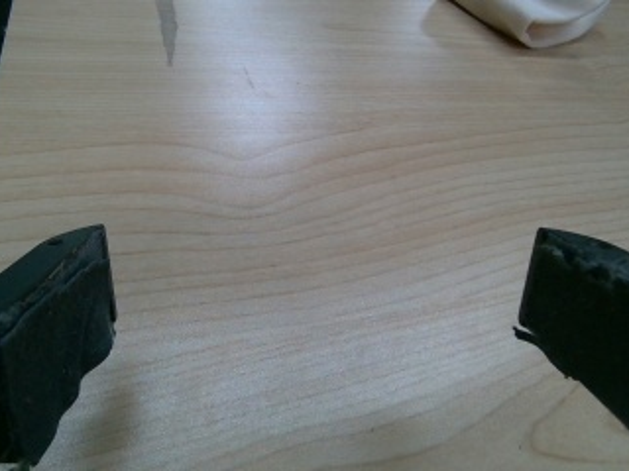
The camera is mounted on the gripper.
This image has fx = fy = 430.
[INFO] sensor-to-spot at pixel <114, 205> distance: 135 millimeters
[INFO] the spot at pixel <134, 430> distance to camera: 97 millimeters
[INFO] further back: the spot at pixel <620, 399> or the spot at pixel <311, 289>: the spot at pixel <311, 289>
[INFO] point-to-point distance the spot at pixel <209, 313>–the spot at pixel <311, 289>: 32 millimeters
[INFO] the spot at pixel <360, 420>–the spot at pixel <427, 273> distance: 56 millimeters
